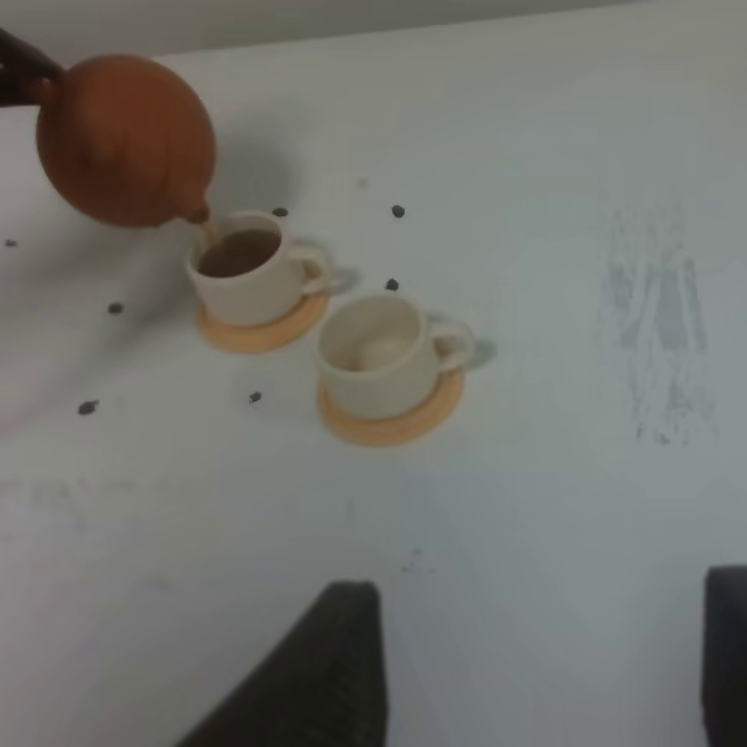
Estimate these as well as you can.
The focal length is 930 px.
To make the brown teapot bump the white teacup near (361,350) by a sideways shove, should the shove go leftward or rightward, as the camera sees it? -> Rightward
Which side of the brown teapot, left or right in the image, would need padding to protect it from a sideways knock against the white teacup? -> Right
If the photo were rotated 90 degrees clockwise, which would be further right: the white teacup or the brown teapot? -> The brown teapot
